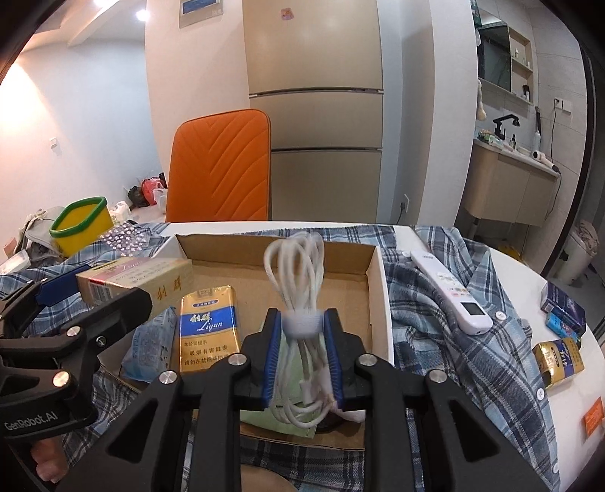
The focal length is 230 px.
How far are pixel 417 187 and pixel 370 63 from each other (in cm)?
66.9

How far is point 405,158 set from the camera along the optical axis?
1.18 m

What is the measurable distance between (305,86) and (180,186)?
574 millimetres

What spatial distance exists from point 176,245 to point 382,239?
10.77 inches

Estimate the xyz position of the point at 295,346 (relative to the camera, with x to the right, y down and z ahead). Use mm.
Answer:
(-4, 49, 120)

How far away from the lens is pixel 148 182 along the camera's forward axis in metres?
2.24

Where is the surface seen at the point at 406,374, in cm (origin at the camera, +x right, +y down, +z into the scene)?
(3.8, 4.4, 7.1)

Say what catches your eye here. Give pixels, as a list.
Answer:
- blue pack (565, 310)
- coiled white cable (298, 265)
- gold box (559, 361)

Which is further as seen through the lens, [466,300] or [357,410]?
[466,300]

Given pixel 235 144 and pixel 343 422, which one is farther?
pixel 235 144

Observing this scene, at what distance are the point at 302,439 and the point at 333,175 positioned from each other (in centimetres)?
92.2

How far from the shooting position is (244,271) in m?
0.26

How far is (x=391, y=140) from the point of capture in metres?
1.26

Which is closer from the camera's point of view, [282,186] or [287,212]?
[282,186]

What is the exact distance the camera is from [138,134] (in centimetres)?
219.9

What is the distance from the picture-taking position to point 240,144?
1.508ft

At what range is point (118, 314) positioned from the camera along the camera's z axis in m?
0.08

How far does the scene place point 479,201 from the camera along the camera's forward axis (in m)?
0.96
